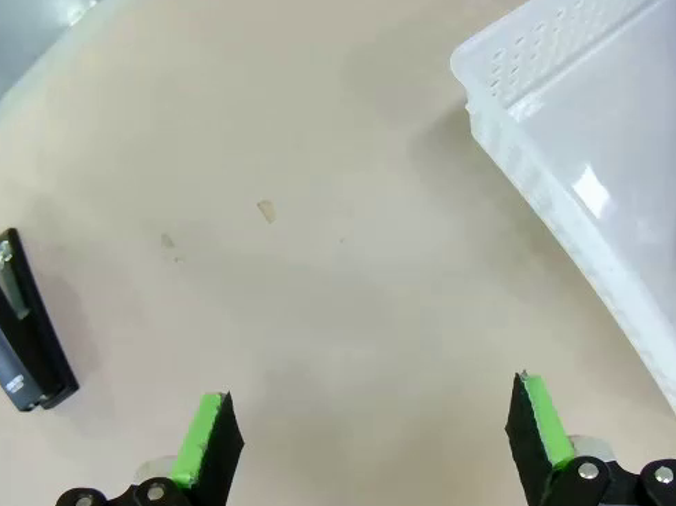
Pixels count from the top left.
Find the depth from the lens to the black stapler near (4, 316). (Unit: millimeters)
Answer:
245 mm
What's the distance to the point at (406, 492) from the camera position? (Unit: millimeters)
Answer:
230 mm
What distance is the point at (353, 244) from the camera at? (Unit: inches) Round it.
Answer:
10 in
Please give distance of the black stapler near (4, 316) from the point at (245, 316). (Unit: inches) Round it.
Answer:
6 in
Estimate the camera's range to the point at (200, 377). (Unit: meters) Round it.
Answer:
0.26 m
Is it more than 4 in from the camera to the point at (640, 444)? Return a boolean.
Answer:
true
